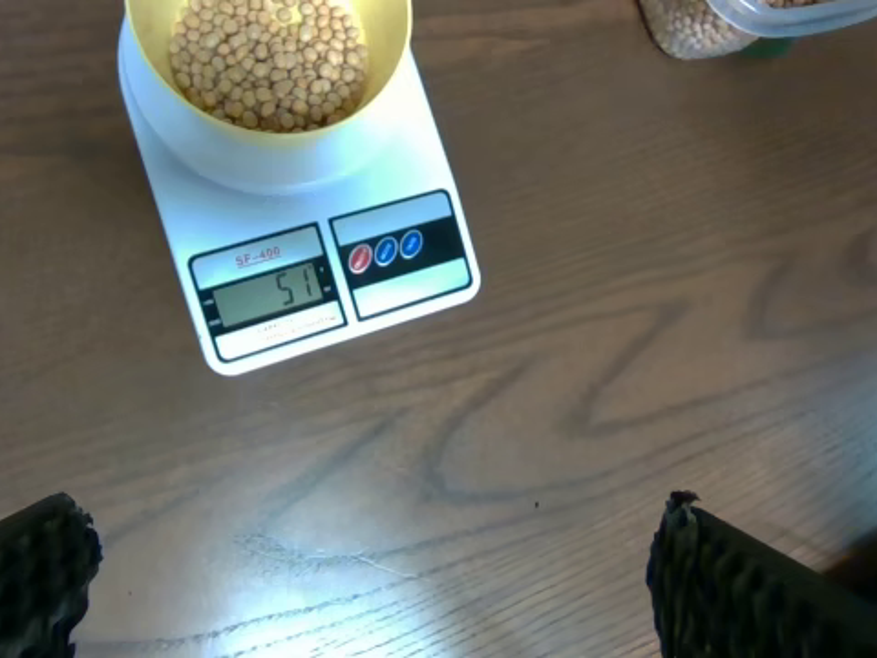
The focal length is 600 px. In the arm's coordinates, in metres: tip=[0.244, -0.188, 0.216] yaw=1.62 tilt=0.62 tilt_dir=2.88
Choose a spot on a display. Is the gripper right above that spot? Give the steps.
Display: at (287, 289)
Spot straight below the gripper: (286, 448)
Offset right in the image ≈ -0.003 m
Offset up in the image ≈ 0.081 m
Image right, in the arm's axes = (cos(yaw), sin(yaw)) = (cos(1.62), sin(1.62)) = (-0.049, 0.999)
Image up, in the arm's axes = (-sin(yaw), cos(yaw)) = (-0.999, -0.049)
Move = offset right × image right + offset up × image up = -0.003 × (-0.049, 0.999) + 0.081 × (-0.999, -0.049) = (-0.081, -0.007) m
Goal = tip + move = (0.244, -0.188) + (-0.081, -0.007) = (0.163, -0.195) m
Distance to move = √((-0.081)² + (-0.007)²) = 0.081 m
Lined up (within 0.02 m)? 0.081 ≥ 0.02, so no
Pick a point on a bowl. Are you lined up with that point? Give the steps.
Bowl: at (267, 163)
Spot straight below the gripper: (286, 448)
Offset right in the image ≈ -0.016 m
Offset up in the image ≈ 0.128 m
Image right, in the arm's axes = (cos(yaw), sin(yaw)) = (cos(1.62), sin(1.62)) = (-0.049, 0.999)
Image up, in the arm's axes = (-sin(yaw), cos(yaw)) = (-0.999, -0.049)
Move = offset right × image right + offset up × image up = -0.016 × (-0.049, 0.999) + 0.128 × (-0.999, -0.049) = (-0.127, -0.022) m
Goal = tip + move = (0.244, -0.188) + (-0.127, -0.022) = (0.117, -0.210) m
Distance to move = √((-0.127)² + (-0.022)²) = 0.129 m
Lined up (within 0.02 m)? 0.129 ≥ 0.02, so no
